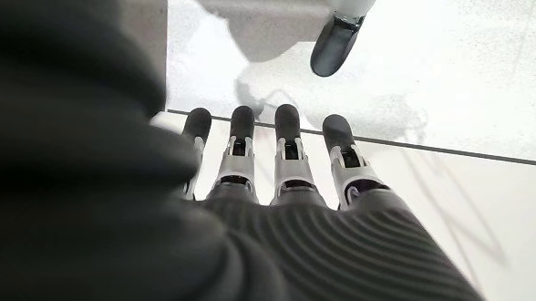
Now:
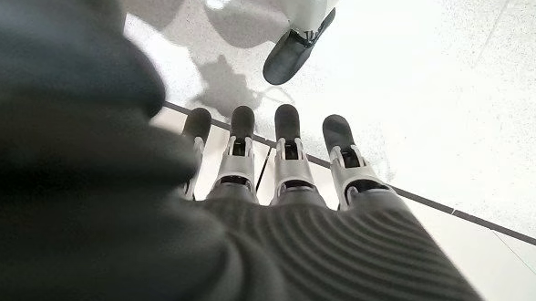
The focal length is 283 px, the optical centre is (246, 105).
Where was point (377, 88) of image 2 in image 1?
[434, 55]
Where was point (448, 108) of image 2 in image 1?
[512, 59]
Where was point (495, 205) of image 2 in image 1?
out of view
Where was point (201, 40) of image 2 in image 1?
[243, 50]
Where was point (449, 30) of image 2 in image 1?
out of view
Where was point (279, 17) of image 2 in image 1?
[318, 9]
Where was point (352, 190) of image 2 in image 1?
on the gripper
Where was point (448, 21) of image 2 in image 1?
out of view
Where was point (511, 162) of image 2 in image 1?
out of view
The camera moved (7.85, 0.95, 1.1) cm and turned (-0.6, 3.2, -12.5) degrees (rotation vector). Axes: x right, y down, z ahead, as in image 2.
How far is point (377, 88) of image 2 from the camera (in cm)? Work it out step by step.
In image 1: (434, 55)
Lens distortion: too large to triangulate
Estimated depth: about 54.1 cm
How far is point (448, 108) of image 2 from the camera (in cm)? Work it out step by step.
In image 1: (512, 59)
Lens distortion: too large to triangulate
Estimated depth: about 53.2 cm
